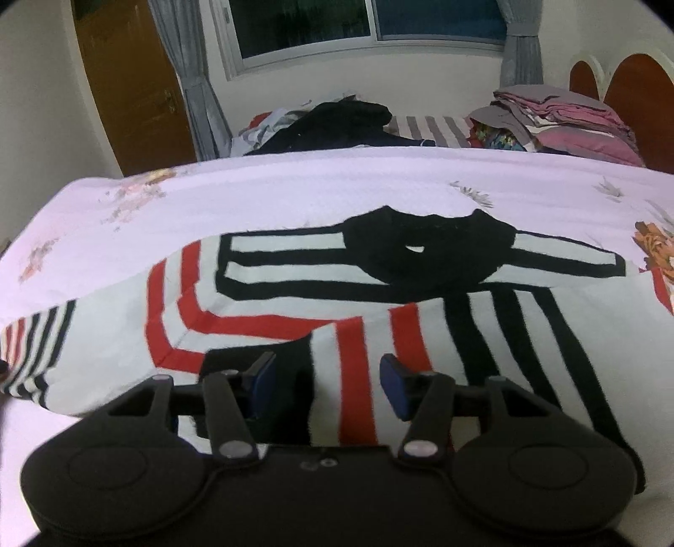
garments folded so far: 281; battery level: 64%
Tell me the distance between the camera and the wooden door at <135, 84>. Measure in mm.
1478 mm
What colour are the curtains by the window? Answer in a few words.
Bluish grey
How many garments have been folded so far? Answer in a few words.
281 garments
depth check: the pink flowered bedsheet at <294, 189> vs the small knitted sweater at <379, 294>, which is farther
The pink flowered bedsheet
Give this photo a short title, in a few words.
Striped sweater laid out for folding
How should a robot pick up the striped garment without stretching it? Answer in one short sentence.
Grip a good fold of the fabric gently and lift it slowly without tugging.
The spot at <351, 427> and the spot at <151, 157>: which of them is farther from the lens?
The spot at <151, 157>
Estimate how far the wooden door at <135, 84> lies from the pink flowered bedsheet at <294, 189> in the physical scene. Measure in mm.
2076 mm
